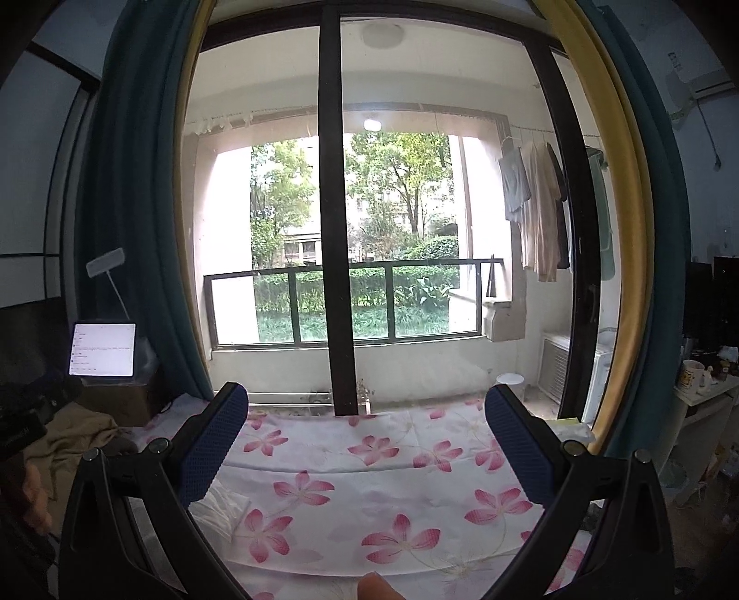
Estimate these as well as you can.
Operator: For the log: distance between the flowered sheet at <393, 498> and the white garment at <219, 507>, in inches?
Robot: 11.4 in
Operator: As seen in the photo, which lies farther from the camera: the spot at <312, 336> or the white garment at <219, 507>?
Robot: The spot at <312, 336>
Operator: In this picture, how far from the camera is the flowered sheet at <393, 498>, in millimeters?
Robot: 386 mm
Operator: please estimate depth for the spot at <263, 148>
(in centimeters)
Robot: 191.1 cm
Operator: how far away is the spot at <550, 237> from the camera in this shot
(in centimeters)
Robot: 116.5 cm
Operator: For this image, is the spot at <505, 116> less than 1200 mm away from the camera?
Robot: No
